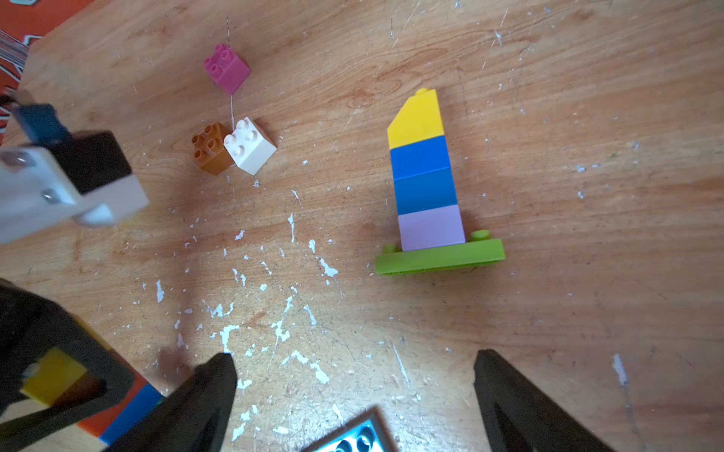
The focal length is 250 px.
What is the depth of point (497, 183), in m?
0.158
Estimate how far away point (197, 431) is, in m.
0.078
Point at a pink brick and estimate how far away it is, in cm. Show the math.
Location: (431, 228)
Endpoints: (400, 233), (461, 223)
Apparent size = √((461 − 400)² + (233 − 223)²) = 62 px
True size ≈ 3.2 cm
Depth = focal length × true size / apparent size = 250 × 3.2 / 62 = 12.9 cm
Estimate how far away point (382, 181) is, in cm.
18.5
